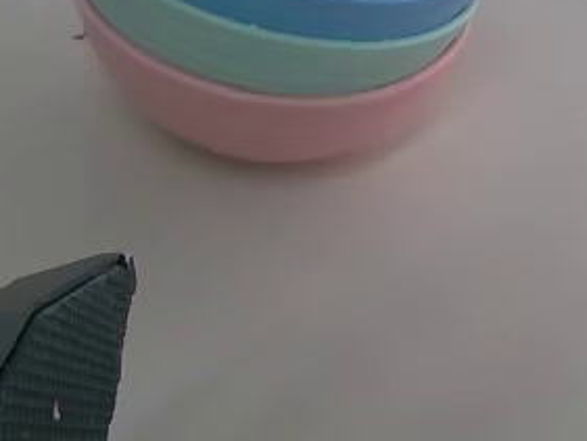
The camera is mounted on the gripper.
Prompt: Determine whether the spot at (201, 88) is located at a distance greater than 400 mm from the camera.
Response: No.

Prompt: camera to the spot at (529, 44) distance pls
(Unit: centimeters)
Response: Close to 36.3 cm.

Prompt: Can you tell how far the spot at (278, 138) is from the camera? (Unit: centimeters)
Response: I'd say 25.1 cm.

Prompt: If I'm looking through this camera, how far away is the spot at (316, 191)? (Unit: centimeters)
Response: 28.6 cm.

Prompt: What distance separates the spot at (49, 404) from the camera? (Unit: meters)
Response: Estimated at 0.077 m.

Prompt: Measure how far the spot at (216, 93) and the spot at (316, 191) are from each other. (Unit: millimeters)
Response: Around 65 mm.

